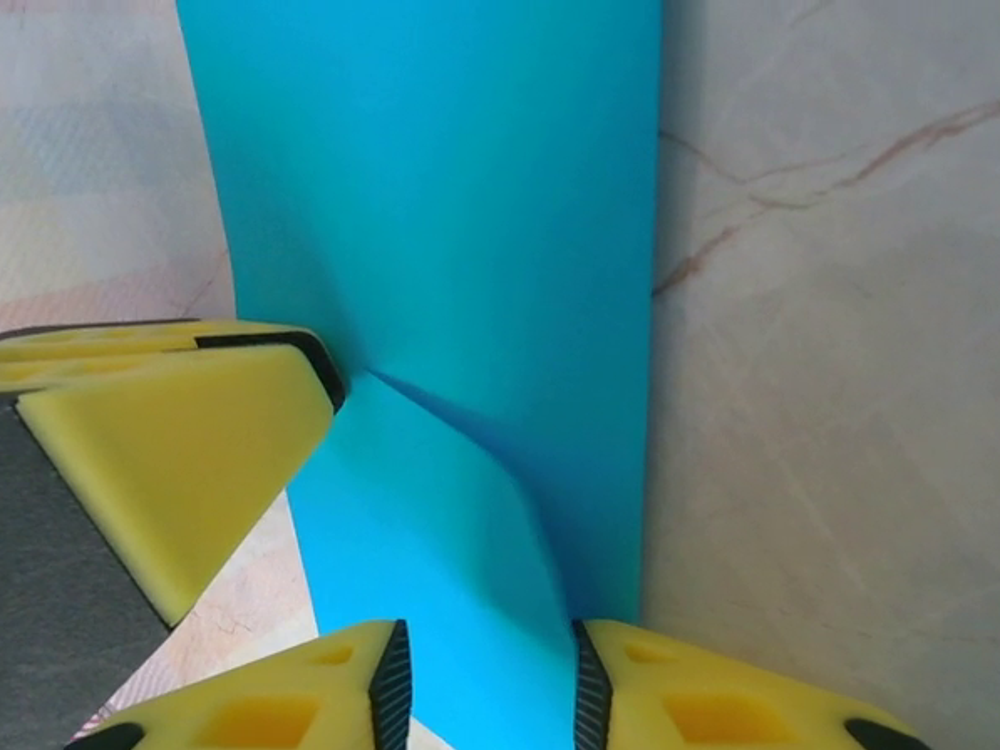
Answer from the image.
You point straight at the blue paper near (436, 166) after moving 0.01 m to the left and 0.06 m up.
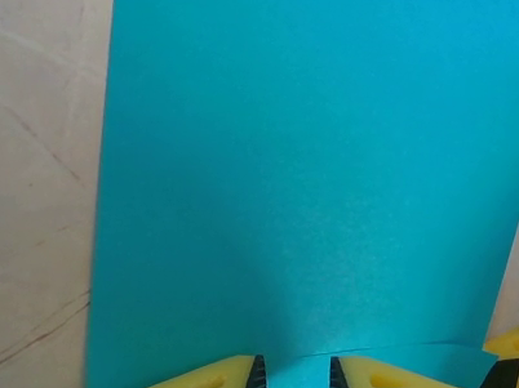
You point straight at the blue paper near (338, 52) after moving 0.01 m to the right and 0.05 m up.
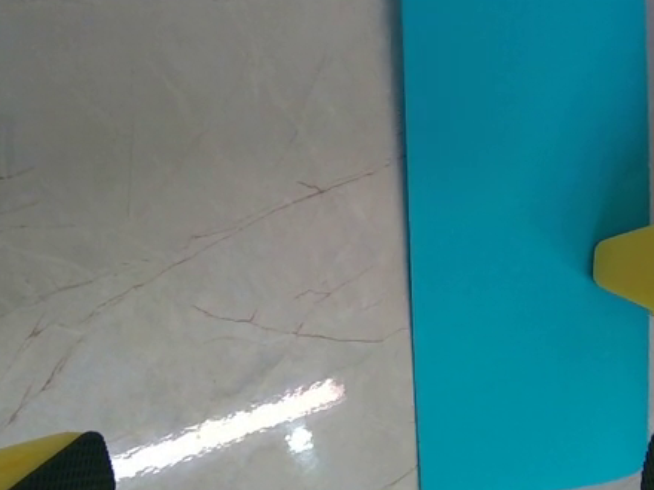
You point straight at the blue paper near (525, 0) after moving 0.05 m to the right and 0.06 m up.
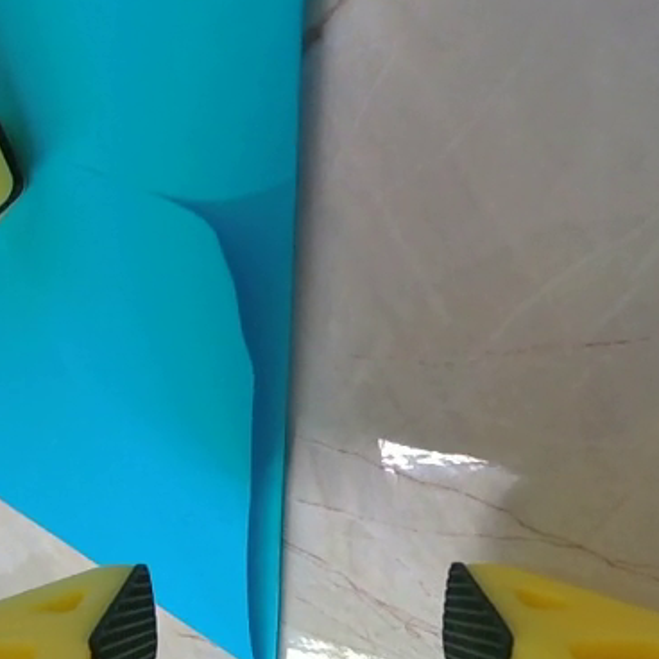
You point straight at the blue paper near (126, 34) after moving 0.03 m to the left and 0.07 m up.
